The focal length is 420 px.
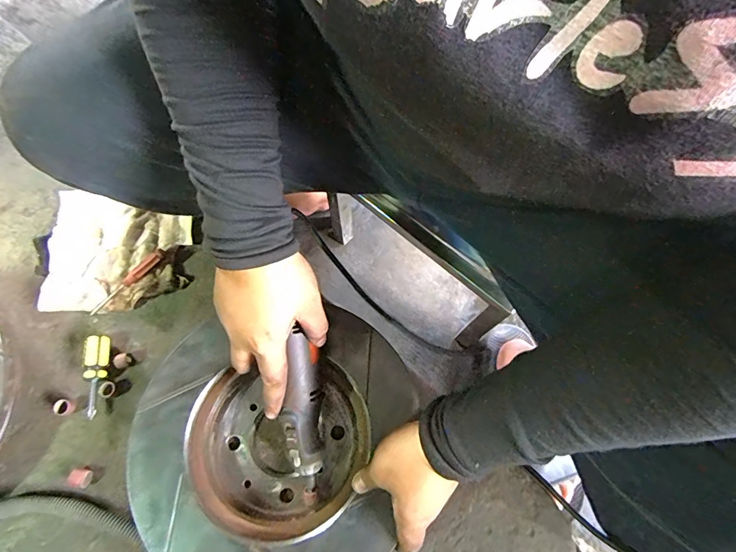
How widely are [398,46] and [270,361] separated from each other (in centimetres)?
23.4

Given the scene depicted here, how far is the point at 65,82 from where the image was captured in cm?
30.9

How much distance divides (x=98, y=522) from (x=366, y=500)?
0.828 feet

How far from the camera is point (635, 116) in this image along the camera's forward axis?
0.139 metres

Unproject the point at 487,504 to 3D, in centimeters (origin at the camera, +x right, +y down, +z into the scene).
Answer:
(11.2, 21.3, 38.9)

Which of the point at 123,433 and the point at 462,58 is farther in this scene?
the point at 123,433

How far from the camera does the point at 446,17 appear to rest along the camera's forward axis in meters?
0.146

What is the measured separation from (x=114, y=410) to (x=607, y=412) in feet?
1.418

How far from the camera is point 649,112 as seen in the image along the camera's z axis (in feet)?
0.443

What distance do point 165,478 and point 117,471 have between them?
83 mm

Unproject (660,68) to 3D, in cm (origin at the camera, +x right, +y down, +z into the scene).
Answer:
(8.8, -6.2, 12.6)

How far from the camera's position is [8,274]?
1.543 feet

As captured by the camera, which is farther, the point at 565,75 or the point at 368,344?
the point at 368,344

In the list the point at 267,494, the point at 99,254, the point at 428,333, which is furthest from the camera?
the point at 428,333

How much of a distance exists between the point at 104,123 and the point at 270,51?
0.152 m

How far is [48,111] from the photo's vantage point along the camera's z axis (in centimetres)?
31.1

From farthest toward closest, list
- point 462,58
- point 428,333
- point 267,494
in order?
point 428,333, point 267,494, point 462,58

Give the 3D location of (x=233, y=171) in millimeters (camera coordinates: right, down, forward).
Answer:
(-90, -69, 279)

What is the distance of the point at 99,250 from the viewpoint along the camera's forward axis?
1.544 feet

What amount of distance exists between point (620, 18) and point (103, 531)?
1.690 ft

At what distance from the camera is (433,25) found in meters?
0.149

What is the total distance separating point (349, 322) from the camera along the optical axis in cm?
40.7

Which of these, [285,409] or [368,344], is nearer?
[285,409]
